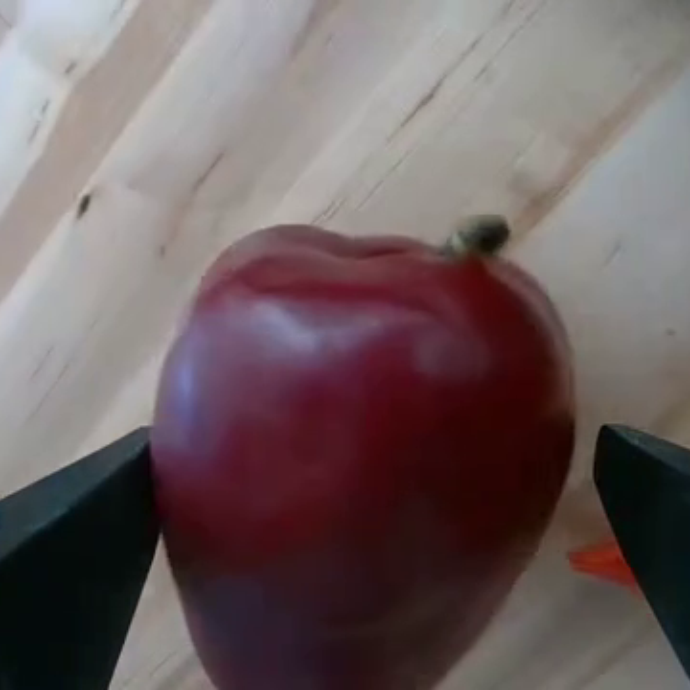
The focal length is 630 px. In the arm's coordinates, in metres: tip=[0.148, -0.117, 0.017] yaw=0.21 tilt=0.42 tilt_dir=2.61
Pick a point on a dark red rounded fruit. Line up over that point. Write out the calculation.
Dark red rounded fruit: at (363, 460)
Spot straight below the gripper: (397, 452)
Gap right in the image ~ 0.002 m
Gap up in the image ~ 0.007 m
Image right, in the arm's axes = (cos(yaw), sin(yaw)) = (cos(0.21), sin(0.21)) = (0.978, 0.208)
Image up, in the arm's axes = (-sin(yaw), cos(yaw)) = (-0.208, 0.978)
Move = gap right * image right + gap up * image up = 0.002 * (0.978, 0.208) + 0.007 * (-0.208, 0.978) = (0.000, 0.007) m
New position = tip + move = (0.148, -0.117) + (0.000, 0.007) = (0.148, -0.110) m
Length of the move = sqrt(0.000**2 + 0.007**2) = 0.007 m
Lined up before the move (within 0.02 m)? 0.007 < 0.02, so yes
